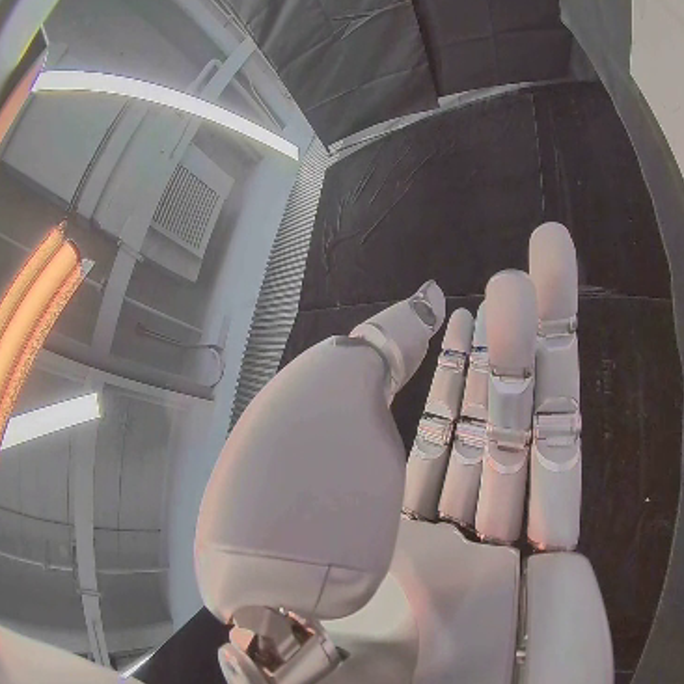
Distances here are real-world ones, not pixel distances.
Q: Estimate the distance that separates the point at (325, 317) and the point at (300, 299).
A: 0.195 m
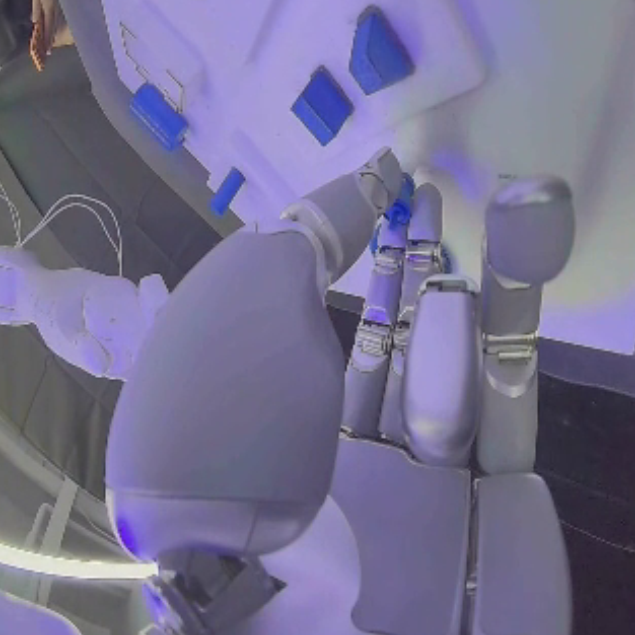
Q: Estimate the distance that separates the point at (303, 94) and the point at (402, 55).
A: 0.044 m
